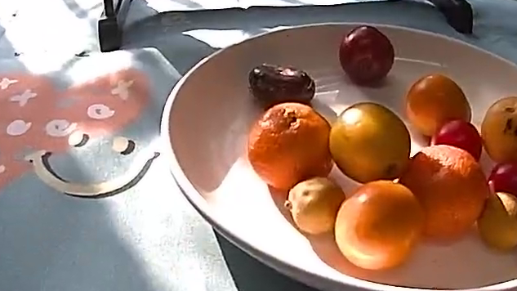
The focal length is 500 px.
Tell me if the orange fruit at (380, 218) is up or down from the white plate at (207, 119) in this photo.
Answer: Down
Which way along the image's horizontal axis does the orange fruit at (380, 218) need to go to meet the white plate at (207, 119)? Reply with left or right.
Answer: Left
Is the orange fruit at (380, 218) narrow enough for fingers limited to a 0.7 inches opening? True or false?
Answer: False
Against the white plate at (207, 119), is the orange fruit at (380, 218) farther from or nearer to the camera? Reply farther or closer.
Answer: Closer
